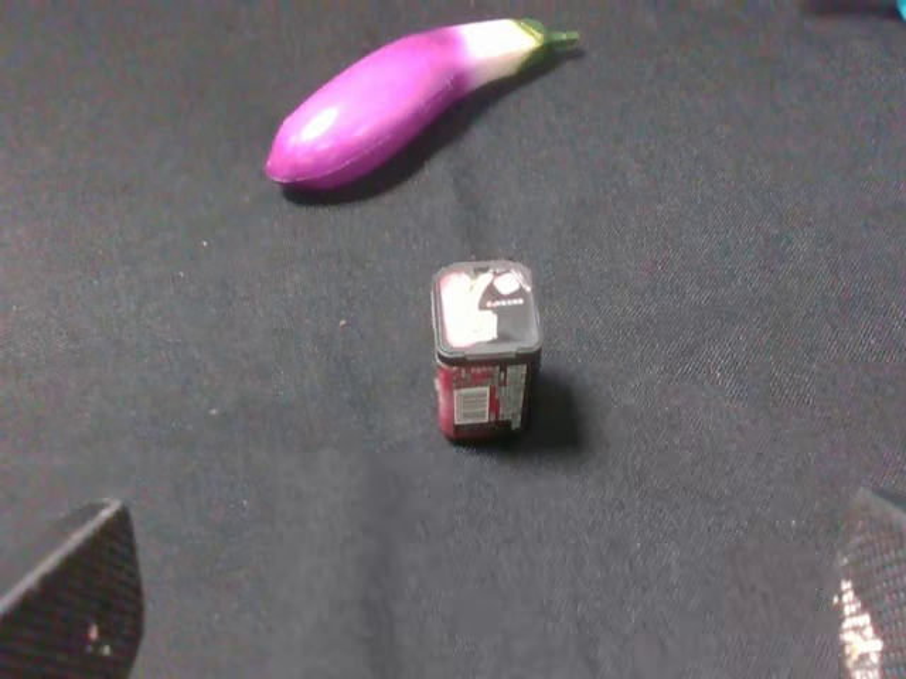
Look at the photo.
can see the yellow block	Nope.
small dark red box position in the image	484,352
